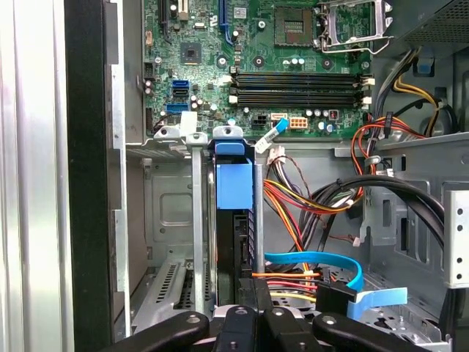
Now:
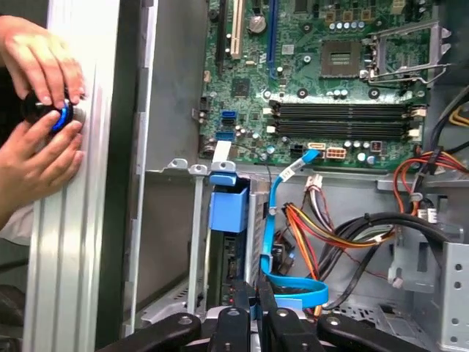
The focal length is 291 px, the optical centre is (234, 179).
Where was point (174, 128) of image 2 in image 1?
hidden
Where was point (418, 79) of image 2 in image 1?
[365, 50]
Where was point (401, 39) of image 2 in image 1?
[346, 11]
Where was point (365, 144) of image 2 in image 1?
[324, 113]
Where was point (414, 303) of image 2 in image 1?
[371, 258]
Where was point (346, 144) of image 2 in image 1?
[307, 113]
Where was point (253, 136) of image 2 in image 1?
[211, 107]
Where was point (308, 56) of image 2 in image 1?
[262, 22]
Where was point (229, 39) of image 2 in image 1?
out of view
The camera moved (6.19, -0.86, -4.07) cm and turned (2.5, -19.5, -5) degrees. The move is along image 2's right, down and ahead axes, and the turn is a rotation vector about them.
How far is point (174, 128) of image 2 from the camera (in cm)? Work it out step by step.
Match in image 1: hidden, so can't triangulate
Estimated depth ≈ 30.0 cm
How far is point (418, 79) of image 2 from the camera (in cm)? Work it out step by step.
Match in image 1: (365, 50)
Lens distortion: small
With the camera's turn undone = (365, 50) rotated by (-2.5, 19.5, 5) degrees = (522, 53)
Disparity in x = 522 − 418 = 104 px
Pixels from centre = 522 − 234 = 288 px
Depth = (focal length × move right − pixels from centre × move ahead) ÷ disparity = (291 × 6.19 − 288 × (-4.07)) ÷ 104 = (1801.29 − (-1172.16)) ÷ 104 = 2973.45 ÷ 104 = 28.6 cm
